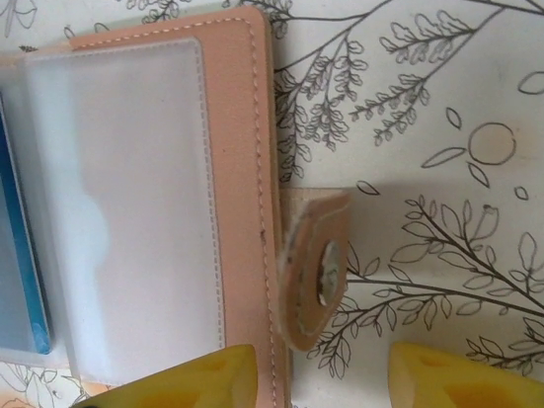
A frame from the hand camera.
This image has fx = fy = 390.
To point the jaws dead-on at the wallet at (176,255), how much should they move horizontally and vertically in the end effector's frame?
Left: 3.9 cm, then up: 1.9 cm.

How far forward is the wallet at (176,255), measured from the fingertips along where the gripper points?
Approximately 1.9 cm.

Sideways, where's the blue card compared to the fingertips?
Left: 9.7 cm.

